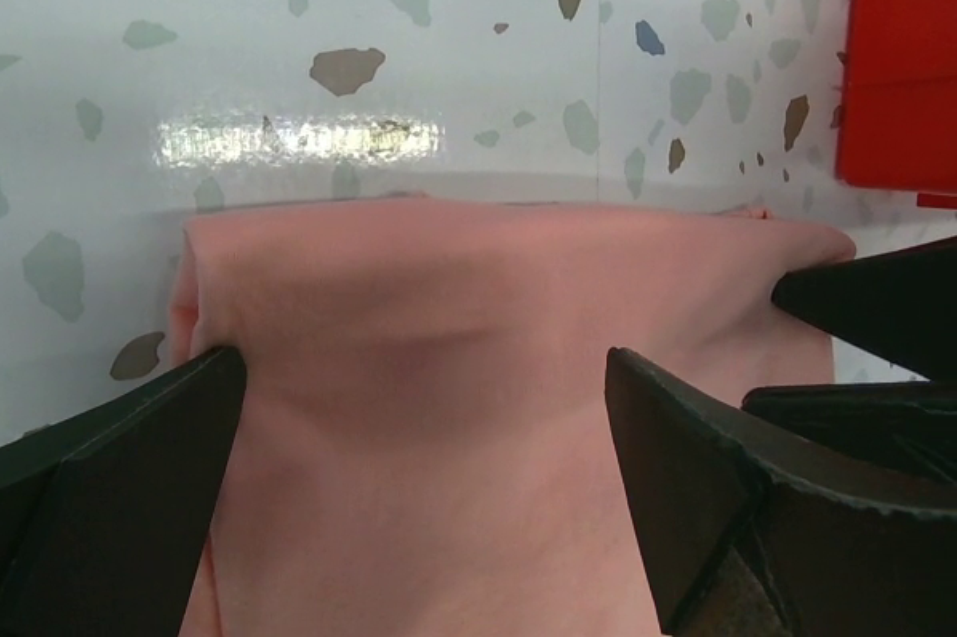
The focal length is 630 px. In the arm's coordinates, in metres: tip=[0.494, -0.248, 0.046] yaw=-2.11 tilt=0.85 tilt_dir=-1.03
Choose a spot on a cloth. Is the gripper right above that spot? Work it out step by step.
Cloth: at (421, 488)
Going straight down, the gripper lands at: (394, 346)
Gap right in the image ~ 0.009 m
Gap up in the image ~ -0.042 m
Image right, in the arm's axes = (cos(yaw), sin(yaw)) = (cos(-2.11), sin(-2.11)) = (-0.513, -0.858)
Image up, in the arm's axes = (-sin(yaw), cos(yaw)) = (0.858, -0.513)
Move = gap right * image right + gap up * image up = 0.009 * (-0.513, -0.858) + (-0.042) * (0.858, -0.513) = (-0.041, 0.014) m
New position = tip + move = (0.494, -0.248) + (-0.041, 0.014) = (0.453, -0.234) m
Length of the move = sqrt((-0.041)**2 + 0.014**2) = 0.043 m
Lined up (within 0.02 m)? 0.043 >= 0.02, so no
